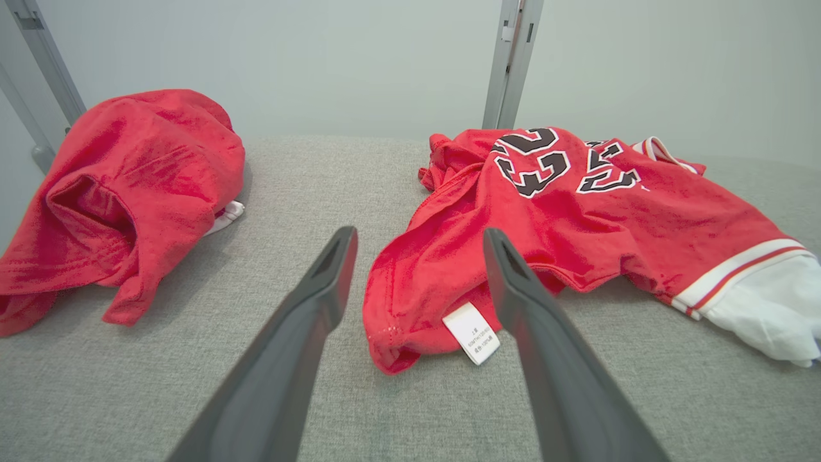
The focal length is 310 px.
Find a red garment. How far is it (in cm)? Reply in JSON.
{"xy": [143, 177], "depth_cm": 20.3}
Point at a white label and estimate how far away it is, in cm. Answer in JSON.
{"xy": [465, 323], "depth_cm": 19.0}
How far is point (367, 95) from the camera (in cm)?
70.9
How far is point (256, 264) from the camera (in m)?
0.236
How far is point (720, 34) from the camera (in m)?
0.610
